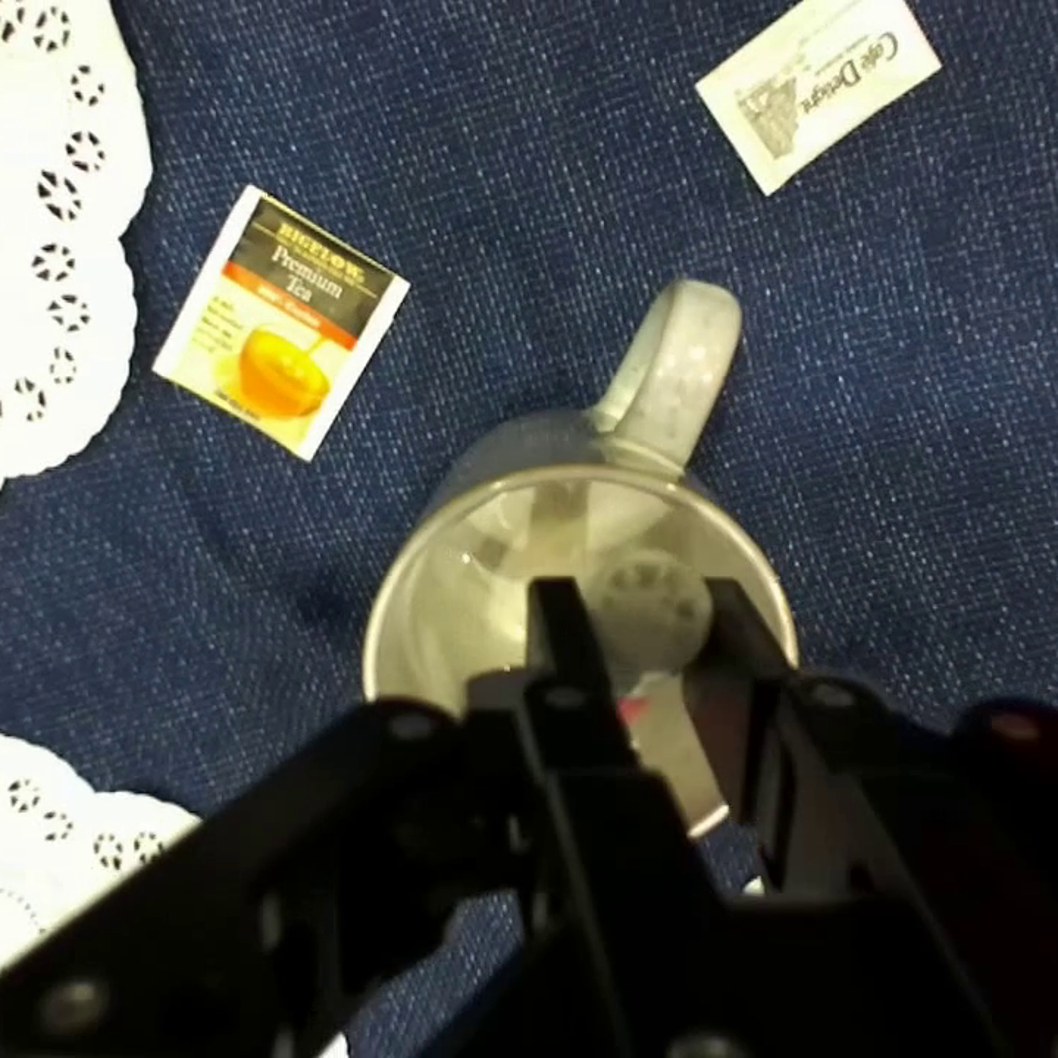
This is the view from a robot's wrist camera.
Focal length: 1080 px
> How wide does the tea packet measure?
5.7 centimeters
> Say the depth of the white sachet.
30.3 centimeters
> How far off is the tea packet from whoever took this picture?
32.8 centimeters
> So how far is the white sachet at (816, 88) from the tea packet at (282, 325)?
16.7 centimeters
